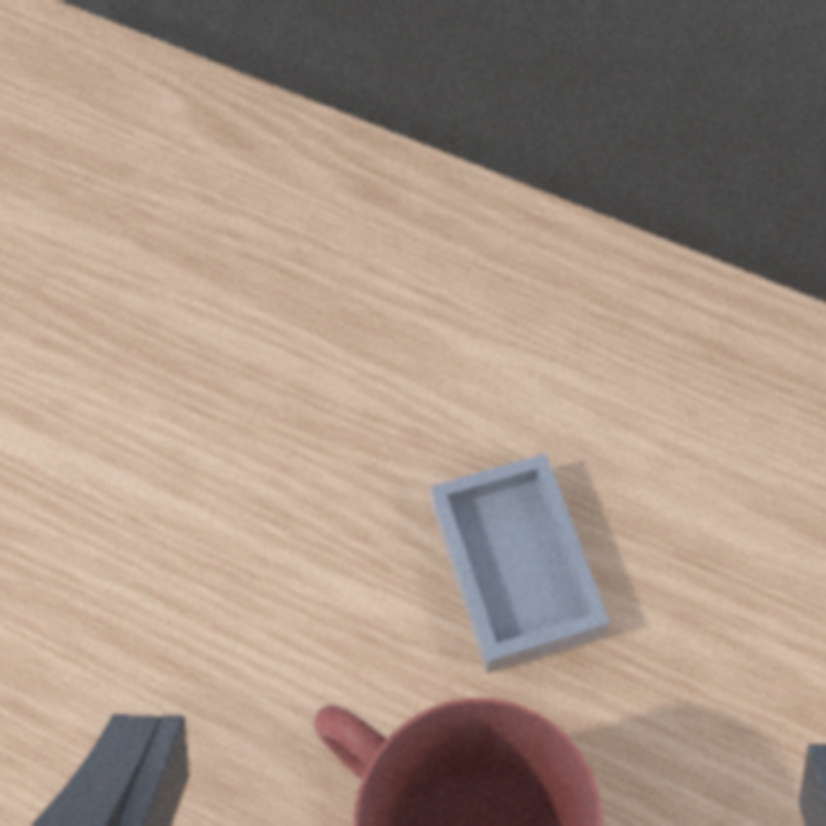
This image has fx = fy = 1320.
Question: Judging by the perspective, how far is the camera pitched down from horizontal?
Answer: 63°

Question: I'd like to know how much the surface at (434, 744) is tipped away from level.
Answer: 86°

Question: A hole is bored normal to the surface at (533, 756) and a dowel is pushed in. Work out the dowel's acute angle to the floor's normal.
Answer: 86°

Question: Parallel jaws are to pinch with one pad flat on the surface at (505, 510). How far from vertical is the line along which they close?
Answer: 0°

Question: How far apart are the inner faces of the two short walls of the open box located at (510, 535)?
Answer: 6 cm

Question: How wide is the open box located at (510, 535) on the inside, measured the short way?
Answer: 4 cm

